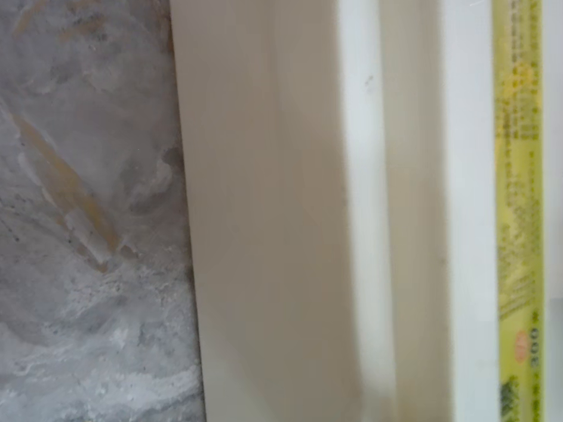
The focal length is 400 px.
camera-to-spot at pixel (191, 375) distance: 147 millimetres
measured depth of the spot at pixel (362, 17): 91 millimetres
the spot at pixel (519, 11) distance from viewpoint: 113 millimetres
